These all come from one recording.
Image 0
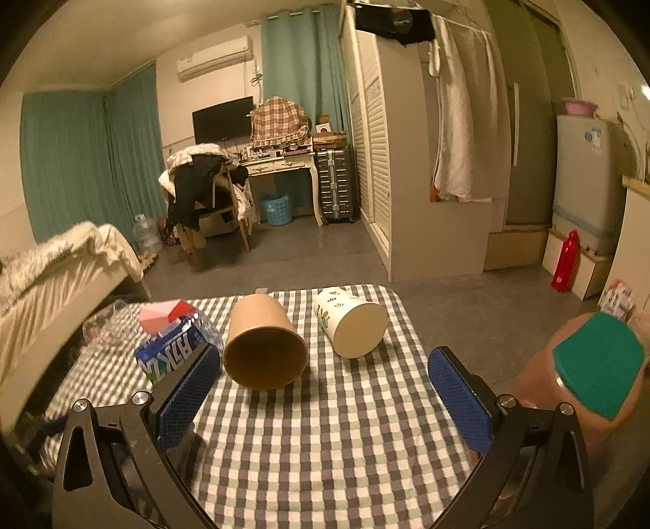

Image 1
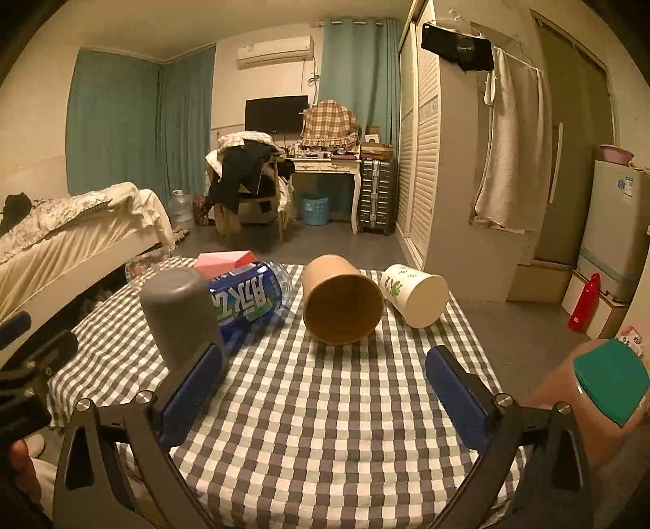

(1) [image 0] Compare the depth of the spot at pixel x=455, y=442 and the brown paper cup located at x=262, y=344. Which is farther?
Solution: brown paper cup located at x=262, y=344
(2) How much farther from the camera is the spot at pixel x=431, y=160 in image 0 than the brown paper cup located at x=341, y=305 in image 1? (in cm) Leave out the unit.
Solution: 71.0
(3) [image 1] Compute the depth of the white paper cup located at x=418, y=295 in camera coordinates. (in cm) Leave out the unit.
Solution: 28.0
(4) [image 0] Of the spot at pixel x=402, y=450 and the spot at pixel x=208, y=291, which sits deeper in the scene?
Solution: spot at pixel x=208, y=291
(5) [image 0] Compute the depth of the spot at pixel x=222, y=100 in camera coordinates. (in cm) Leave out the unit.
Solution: 210.0
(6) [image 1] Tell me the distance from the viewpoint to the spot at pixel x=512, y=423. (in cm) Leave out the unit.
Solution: 4.8
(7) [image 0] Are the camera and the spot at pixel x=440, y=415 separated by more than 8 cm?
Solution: Yep.
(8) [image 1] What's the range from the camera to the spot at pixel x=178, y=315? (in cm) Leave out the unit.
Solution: 17.5
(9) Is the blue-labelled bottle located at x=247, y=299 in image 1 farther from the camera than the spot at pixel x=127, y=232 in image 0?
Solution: Nope.
